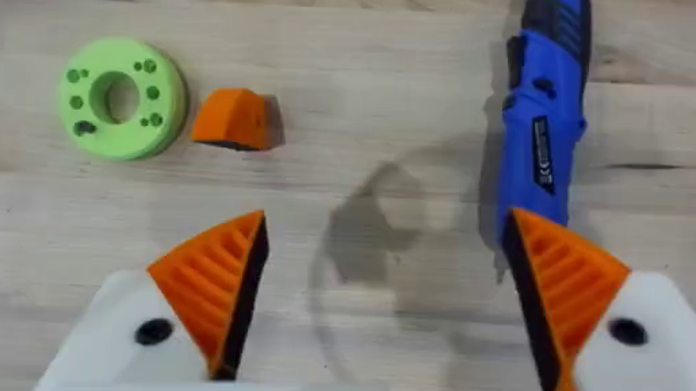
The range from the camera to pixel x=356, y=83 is 14.5 inches.
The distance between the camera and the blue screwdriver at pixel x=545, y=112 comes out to 12.2 inches.
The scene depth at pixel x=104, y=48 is 14.5 inches.
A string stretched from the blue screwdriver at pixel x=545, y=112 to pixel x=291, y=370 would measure 10.2 inches.
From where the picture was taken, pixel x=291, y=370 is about 14.9 inches away.
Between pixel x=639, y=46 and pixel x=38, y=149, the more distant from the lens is pixel x=38, y=149.
